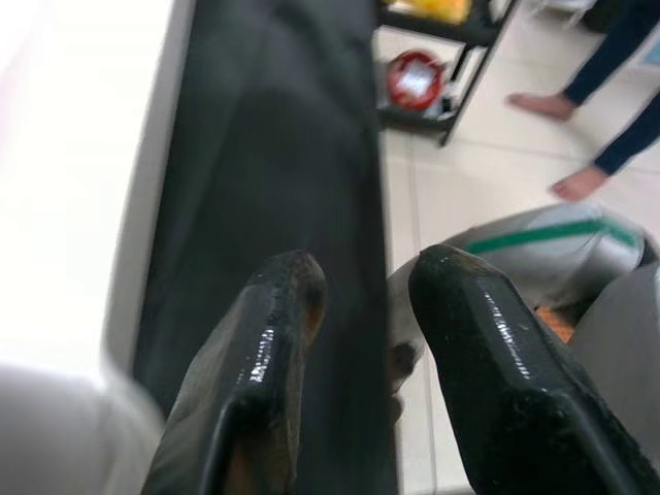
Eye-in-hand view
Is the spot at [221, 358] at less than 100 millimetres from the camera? Yes
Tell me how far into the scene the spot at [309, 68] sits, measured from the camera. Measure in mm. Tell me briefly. Along the camera's viewing axis, the spot at [309, 68] is 254 millimetres out.
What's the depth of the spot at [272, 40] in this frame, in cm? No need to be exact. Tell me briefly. The distance from the camera to the spot at [272, 40] is 26 centimetres.
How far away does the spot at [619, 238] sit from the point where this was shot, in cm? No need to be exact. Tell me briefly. In this image, the depth of the spot at [619, 238] is roughly 32 centimetres.
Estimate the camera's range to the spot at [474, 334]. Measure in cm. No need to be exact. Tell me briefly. The spot at [474, 334] lies at roughly 7 centimetres from the camera.
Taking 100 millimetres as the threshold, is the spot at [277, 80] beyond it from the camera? Yes
